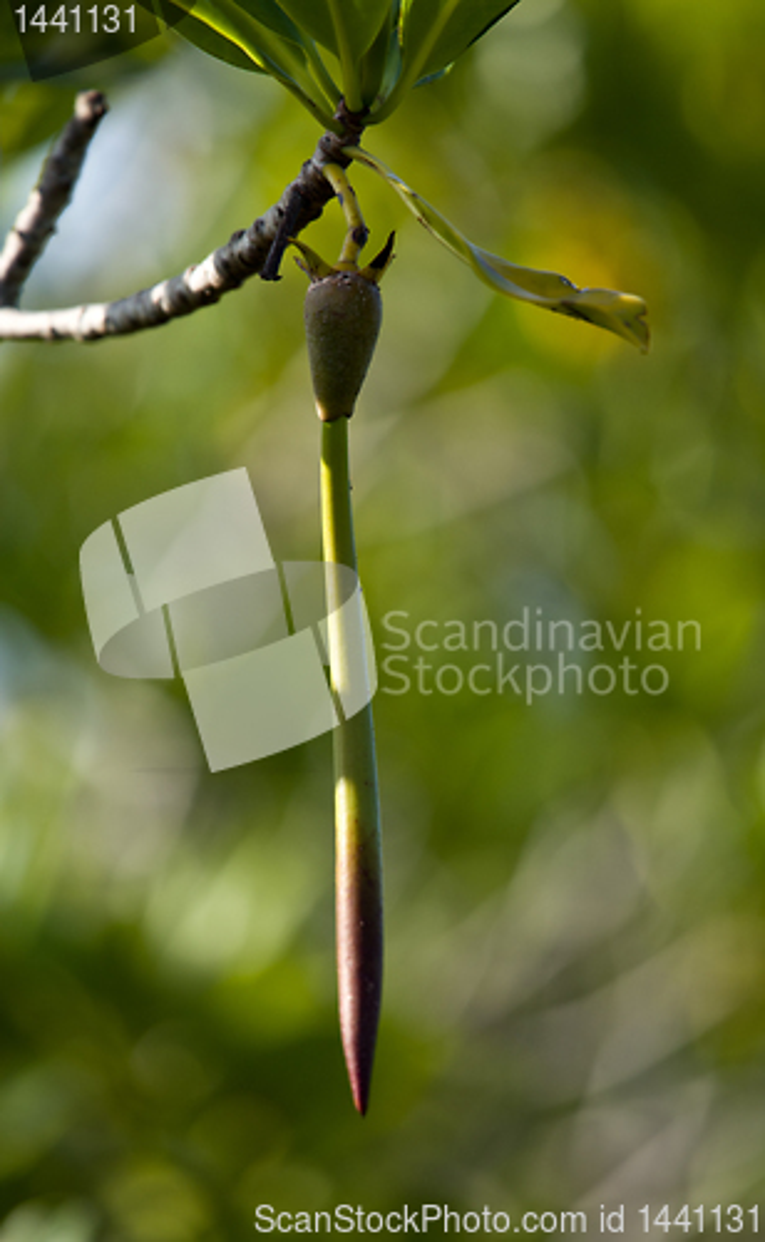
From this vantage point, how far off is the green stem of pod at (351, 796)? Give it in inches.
That's 12.1in.
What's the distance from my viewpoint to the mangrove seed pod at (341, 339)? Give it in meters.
Roughly 0.345m.
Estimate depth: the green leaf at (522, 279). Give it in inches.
Around 13.0in.
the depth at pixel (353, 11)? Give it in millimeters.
It's about 358mm away.
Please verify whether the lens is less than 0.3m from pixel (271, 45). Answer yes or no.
no
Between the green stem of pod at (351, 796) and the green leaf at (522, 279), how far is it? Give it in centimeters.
Just about 12.6cm.
